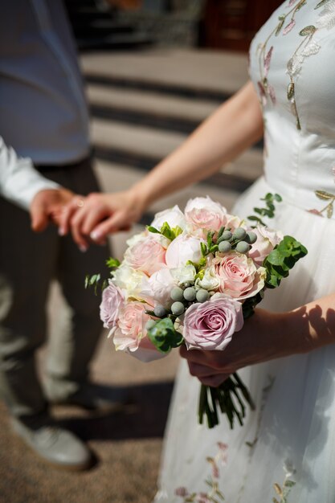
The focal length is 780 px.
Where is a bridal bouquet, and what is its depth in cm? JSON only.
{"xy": [196, 288], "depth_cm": 100.5}
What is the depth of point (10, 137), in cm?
150.5
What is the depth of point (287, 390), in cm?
114.5
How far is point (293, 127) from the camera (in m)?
1.121
